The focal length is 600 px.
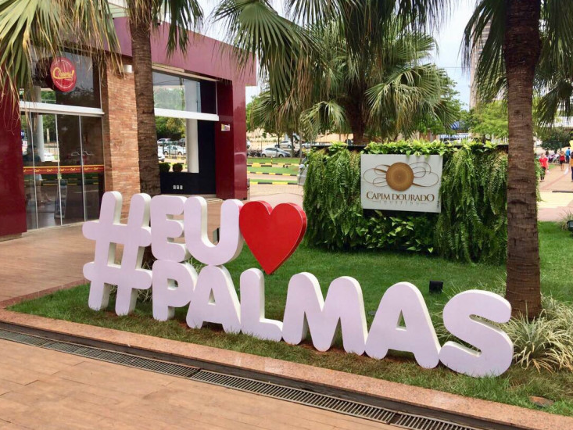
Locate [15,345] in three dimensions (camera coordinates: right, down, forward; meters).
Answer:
(-2.58, 1.25, 5.80)

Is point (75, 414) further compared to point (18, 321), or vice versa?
point (18, 321)

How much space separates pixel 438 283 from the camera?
7042 millimetres

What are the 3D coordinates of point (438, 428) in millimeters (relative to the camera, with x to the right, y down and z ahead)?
(1034, 1450, 4037)

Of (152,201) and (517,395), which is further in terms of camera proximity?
(152,201)

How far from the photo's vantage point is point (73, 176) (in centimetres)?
1359

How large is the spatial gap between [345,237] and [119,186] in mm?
6791

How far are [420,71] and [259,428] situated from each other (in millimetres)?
12510

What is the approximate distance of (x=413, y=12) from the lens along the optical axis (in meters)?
6.03

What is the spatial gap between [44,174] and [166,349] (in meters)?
8.65

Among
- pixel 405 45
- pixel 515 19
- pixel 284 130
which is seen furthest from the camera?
pixel 284 130

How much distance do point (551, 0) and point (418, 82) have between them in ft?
31.1

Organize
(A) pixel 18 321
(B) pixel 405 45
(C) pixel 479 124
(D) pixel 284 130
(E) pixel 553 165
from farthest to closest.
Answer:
(C) pixel 479 124 > (E) pixel 553 165 > (D) pixel 284 130 > (B) pixel 405 45 > (A) pixel 18 321

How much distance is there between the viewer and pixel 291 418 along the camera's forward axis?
4.19 meters

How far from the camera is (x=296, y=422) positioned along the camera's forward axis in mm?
4129

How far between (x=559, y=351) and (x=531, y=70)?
2.47m

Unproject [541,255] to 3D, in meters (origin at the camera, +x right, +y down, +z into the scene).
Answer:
(4.06, 0.64, 9.44)

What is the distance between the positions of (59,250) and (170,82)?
7.70m

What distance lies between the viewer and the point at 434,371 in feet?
15.7

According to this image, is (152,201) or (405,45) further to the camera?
(405,45)

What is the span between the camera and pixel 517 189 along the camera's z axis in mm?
5295

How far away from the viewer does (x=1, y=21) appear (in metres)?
5.67

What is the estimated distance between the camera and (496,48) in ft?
20.7
